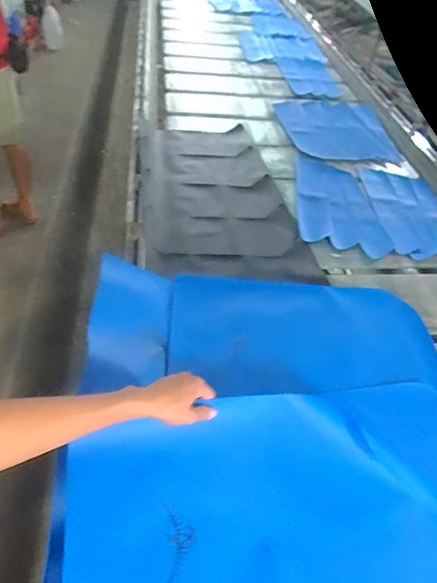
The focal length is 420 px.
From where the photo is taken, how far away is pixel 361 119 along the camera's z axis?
1.86 m

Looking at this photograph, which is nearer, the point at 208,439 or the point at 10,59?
the point at 208,439

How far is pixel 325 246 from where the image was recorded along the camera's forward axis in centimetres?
119.1

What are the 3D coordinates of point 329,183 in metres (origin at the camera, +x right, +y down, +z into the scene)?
(0.388, -0.380, 1.466)

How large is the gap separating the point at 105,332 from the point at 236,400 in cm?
29.7

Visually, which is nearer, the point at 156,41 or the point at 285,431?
the point at 285,431

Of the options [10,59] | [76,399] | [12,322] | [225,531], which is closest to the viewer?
[76,399]

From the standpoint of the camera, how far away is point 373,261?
46.21 inches

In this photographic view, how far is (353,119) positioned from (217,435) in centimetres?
167.1

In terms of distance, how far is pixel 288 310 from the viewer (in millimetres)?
1023

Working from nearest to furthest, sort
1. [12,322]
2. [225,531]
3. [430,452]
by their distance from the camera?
[225,531] < [430,452] < [12,322]

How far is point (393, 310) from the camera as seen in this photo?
1.06m

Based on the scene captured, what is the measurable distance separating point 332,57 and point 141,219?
1.98 m

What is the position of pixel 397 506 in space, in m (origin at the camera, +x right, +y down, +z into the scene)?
(0.283, 0.339, 0.659)

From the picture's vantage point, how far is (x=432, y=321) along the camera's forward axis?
1046mm

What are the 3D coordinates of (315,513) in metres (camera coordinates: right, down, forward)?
(0.146, 0.334, 0.630)

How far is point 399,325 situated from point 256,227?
476 mm

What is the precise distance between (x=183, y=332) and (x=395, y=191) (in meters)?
0.97

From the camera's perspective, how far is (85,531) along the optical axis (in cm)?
52.1

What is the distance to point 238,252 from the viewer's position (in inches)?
44.91

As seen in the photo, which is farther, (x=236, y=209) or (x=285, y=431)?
(x=236, y=209)

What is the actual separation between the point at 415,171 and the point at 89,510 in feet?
5.12

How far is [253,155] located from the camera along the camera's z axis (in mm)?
1543
